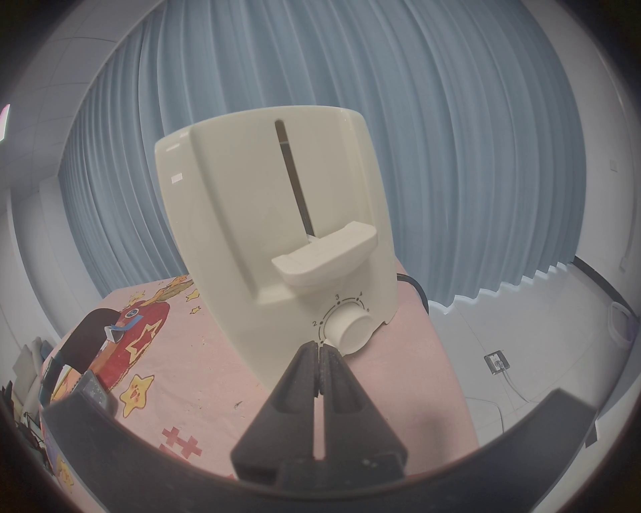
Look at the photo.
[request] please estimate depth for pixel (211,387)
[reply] The camera is 10.9 cm from pixel (211,387).
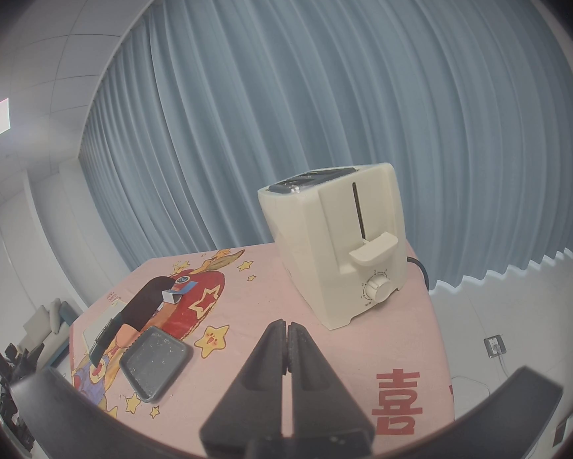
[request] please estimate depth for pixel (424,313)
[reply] The camera is 15.0 cm from pixel (424,313).
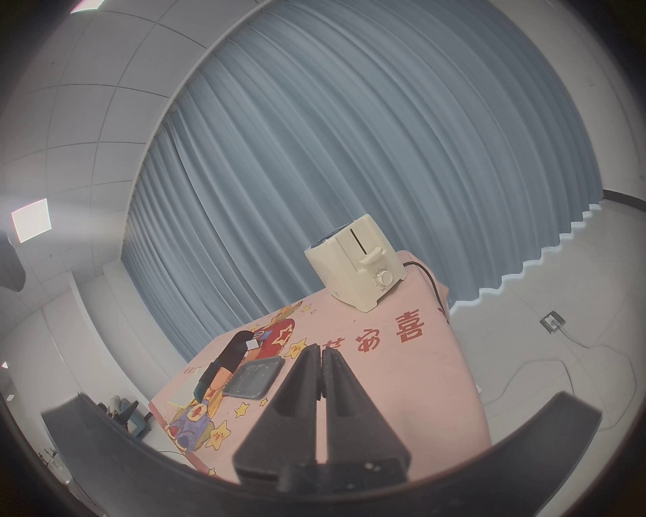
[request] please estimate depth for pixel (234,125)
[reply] The camera is 96.3 cm from pixel (234,125).
